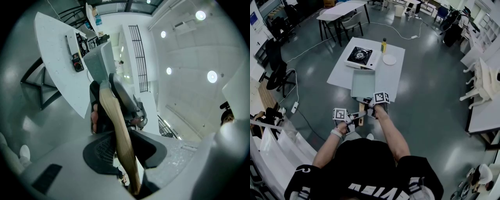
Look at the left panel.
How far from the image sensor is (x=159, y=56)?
343.4 cm

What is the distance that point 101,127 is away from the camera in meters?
0.109

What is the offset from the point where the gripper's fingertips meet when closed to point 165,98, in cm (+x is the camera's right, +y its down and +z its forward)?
(323.1, -20.0, 405.0)

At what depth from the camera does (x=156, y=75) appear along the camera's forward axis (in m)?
4.223

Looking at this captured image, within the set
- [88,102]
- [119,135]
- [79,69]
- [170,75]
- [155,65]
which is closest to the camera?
[119,135]

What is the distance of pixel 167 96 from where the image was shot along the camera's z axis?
395.5 cm

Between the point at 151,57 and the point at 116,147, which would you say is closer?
the point at 116,147

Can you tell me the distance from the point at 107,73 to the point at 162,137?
13.9 cm

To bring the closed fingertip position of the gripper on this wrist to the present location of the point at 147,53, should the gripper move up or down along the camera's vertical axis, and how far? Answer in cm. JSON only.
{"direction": "up", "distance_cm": 332.8}

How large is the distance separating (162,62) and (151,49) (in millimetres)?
1161

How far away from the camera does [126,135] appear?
8.6cm

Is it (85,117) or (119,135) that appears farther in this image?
(85,117)

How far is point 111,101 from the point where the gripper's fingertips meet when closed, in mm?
62

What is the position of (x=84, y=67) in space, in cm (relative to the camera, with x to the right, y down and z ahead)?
(-34.3, -28.2, 39.8)

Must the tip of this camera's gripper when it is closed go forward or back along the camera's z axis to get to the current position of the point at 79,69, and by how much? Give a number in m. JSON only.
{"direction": "forward", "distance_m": 0.275}

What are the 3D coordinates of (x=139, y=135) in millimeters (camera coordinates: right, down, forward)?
(22, 52, 79)

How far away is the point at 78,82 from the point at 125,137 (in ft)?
1.849

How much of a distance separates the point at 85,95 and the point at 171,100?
4.900 meters

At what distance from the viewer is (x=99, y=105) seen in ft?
0.378

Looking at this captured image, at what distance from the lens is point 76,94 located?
0.374m

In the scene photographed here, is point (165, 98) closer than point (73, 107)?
No

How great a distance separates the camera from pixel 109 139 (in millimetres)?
76

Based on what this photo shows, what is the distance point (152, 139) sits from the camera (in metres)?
0.063

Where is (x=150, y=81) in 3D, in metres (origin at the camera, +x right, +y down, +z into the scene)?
(2.031, -1.575, 4.443)

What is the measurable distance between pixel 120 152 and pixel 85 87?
621 mm

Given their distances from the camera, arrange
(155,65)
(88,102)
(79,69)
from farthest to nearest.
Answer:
1. (155,65)
2. (88,102)
3. (79,69)

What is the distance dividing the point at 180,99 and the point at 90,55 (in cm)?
457.1
